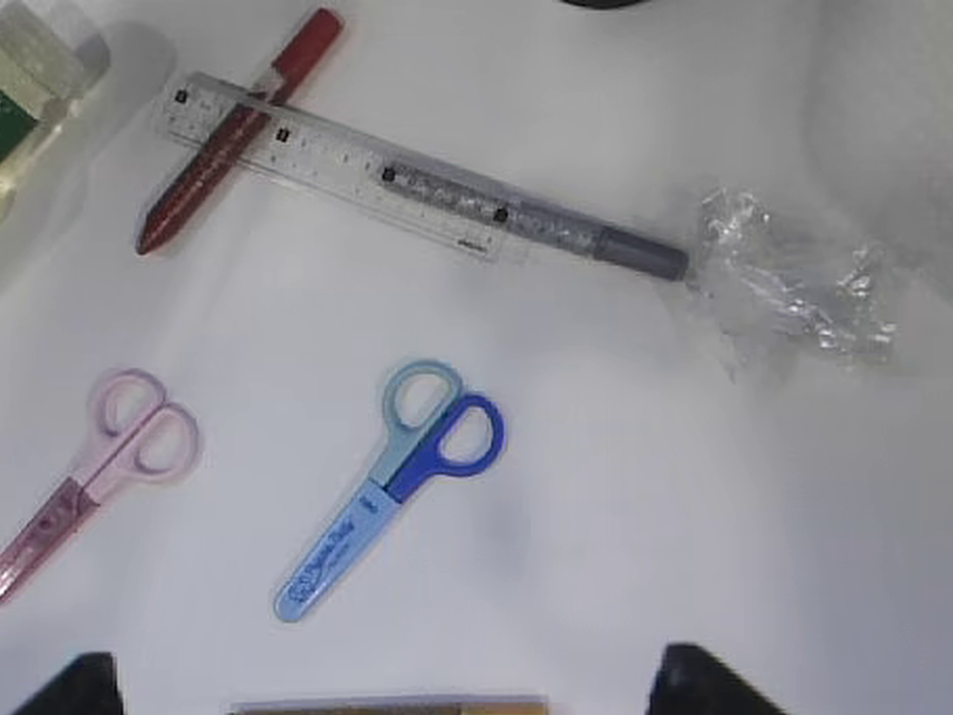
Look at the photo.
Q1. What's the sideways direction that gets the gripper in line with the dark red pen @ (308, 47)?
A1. Left

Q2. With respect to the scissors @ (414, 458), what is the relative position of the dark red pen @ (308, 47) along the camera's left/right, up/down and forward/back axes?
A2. 4.5 cm left / 17.5 cm up / 2.2 cm forward

